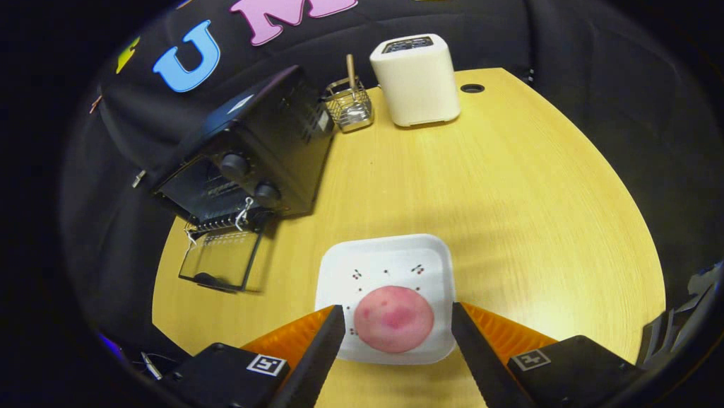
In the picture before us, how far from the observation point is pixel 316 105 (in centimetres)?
39.8

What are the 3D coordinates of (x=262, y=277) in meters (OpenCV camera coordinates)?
(-0.161, 0.128, 0.325)

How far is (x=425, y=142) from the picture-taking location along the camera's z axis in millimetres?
359

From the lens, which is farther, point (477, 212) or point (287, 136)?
point (287, 136)

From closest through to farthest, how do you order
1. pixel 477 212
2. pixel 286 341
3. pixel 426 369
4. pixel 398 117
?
pixel 286 341, pixel 426 369, pixel 477 212, pixel 398 117

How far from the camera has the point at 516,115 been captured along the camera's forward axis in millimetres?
317

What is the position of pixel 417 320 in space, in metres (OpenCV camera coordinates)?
(0.050, 0.131, 0.196)

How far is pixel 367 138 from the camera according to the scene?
435 mm

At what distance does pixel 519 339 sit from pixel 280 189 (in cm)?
30.6

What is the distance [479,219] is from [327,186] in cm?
25.0

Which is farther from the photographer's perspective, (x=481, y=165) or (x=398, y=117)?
(x=398, y=117)

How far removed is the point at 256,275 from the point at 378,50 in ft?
1.577

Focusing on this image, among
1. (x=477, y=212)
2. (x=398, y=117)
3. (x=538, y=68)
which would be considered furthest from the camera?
(x=538, y=68)

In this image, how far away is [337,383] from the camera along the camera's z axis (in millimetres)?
185

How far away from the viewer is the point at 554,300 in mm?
148

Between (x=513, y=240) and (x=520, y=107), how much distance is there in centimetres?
31.7

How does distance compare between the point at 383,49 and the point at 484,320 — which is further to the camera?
the point at 383,49

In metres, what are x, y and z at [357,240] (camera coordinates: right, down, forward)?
(-0.007, 0.053, 0.296)

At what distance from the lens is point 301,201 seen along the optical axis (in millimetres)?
327

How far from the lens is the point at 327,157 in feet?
1.473

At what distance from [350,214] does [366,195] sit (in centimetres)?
4.0

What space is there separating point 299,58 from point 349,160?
53.0 centimetres

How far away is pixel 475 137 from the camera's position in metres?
0.322
